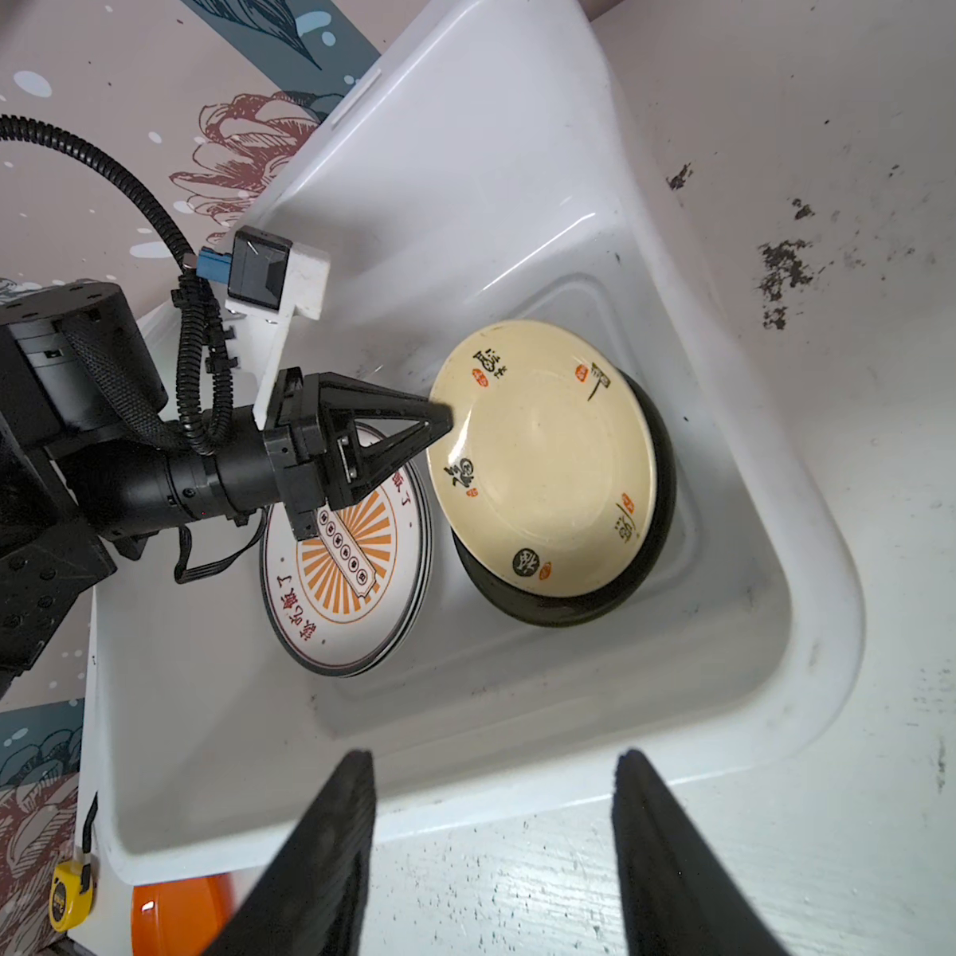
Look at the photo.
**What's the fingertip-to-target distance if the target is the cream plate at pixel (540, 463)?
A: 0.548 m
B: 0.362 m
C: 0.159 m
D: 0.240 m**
D: 0.240 m

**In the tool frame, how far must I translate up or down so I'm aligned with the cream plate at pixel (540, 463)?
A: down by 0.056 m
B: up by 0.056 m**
A: down by 0.056 m

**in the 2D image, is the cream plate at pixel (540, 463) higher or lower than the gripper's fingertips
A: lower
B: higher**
B: higher

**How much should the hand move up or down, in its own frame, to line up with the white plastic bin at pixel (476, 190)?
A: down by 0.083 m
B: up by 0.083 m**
B: up by 0.083 m

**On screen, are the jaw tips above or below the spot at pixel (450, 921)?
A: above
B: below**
A: above

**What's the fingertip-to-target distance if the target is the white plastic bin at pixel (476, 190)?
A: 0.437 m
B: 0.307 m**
B: 0.307 m

